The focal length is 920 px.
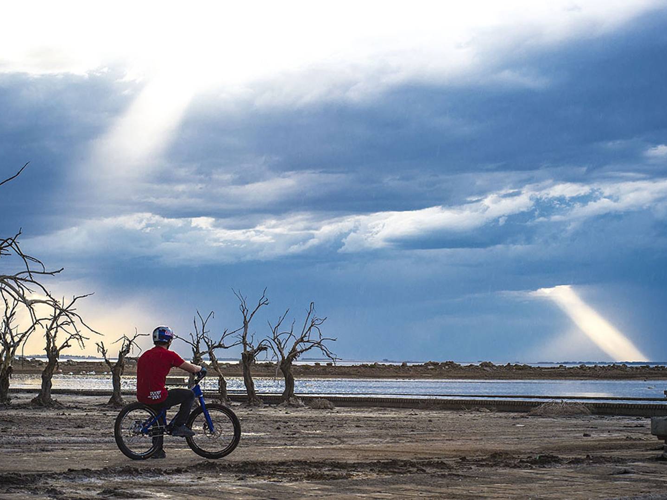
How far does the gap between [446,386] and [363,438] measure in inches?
2316

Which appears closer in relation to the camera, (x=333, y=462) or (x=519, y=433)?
(x=333, y=462)

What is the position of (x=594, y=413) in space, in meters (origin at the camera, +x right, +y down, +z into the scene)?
(9.48, 5.94, 33.28)

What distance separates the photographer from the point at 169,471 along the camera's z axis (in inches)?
456

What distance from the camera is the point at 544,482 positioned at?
432 inches

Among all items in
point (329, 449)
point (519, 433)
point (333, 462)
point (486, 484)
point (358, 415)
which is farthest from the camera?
point (358, 415)

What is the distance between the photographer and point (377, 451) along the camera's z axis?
15.8m

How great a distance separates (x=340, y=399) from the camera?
4135 centimetres

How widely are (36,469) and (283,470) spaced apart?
3.11 metres

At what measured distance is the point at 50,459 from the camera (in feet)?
42.5

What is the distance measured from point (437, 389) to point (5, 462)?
2332 inches

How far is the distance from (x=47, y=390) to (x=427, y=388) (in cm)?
4568

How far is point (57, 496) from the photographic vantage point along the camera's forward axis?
918 centimetres

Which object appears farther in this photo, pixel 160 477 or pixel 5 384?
pixel 5 384

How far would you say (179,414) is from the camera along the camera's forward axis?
1331cm

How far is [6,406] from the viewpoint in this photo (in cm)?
3027

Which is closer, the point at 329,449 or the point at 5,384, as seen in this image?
the point at 329,449

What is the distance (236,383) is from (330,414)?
159ft

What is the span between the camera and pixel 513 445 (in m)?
17.8

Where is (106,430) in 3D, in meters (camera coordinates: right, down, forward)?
(-5.02, 3.99, 20.20)

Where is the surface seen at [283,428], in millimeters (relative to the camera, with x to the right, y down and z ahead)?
(-1219, 4360, 22414)

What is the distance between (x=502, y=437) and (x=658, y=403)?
25.2 meters

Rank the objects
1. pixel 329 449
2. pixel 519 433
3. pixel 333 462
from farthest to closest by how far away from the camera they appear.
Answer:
pixel 519 433 > pixel 329 449 > pixel 333 462
